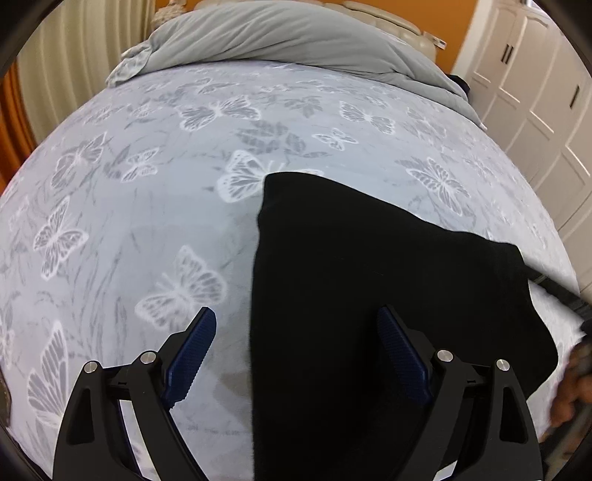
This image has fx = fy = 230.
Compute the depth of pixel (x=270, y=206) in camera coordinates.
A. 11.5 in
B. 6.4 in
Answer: B
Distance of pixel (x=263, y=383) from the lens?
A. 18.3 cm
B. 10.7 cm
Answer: B
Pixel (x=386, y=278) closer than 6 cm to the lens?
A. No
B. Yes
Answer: A
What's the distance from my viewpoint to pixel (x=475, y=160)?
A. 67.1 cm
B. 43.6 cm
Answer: B
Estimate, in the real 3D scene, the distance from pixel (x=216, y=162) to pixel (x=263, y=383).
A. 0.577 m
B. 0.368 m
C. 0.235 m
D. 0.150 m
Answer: C
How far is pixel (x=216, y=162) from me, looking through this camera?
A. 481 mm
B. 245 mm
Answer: B
